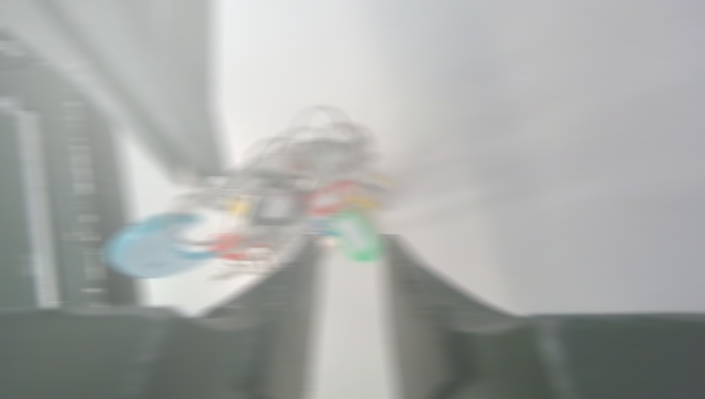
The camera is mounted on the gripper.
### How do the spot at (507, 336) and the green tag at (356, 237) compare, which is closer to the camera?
The spot at (507, 336).

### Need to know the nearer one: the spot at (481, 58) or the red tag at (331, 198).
The red tag at (331, 198).

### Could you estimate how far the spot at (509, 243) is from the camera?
26.7 centimeters.

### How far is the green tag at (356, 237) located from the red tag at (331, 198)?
13.9 centimeters.

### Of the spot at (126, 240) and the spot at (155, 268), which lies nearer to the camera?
The spot at (126, 240).

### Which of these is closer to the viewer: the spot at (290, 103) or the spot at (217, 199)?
The spot at (217, 199).

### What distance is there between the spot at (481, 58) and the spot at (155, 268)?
26.8 centimeters.

